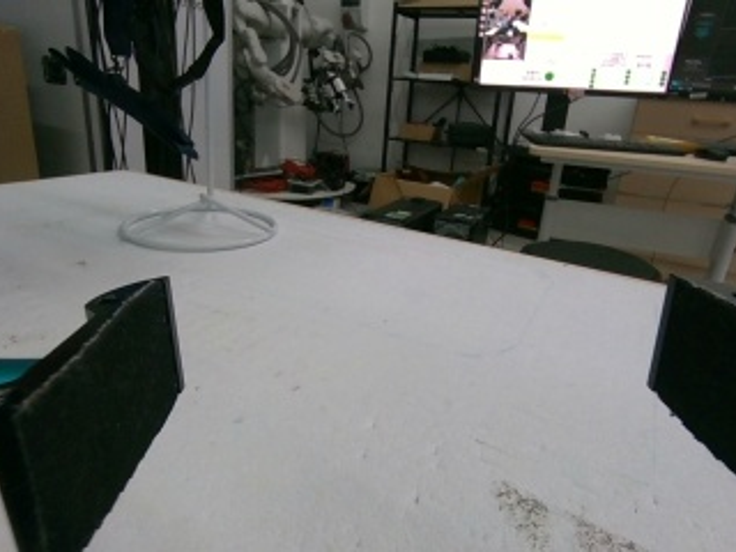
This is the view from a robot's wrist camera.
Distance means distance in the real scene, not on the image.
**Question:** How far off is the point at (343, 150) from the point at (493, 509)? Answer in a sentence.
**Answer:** That's roughly 11.8 feet.

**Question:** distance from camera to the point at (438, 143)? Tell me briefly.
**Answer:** Approximately 10.1 feet.

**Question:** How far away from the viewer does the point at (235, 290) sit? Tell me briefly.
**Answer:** About 1.1 feet.

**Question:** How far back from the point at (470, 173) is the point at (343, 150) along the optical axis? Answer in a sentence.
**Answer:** That's about 2.7 feet.

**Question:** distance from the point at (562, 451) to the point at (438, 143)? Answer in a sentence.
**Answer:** I get 10.0 feet.

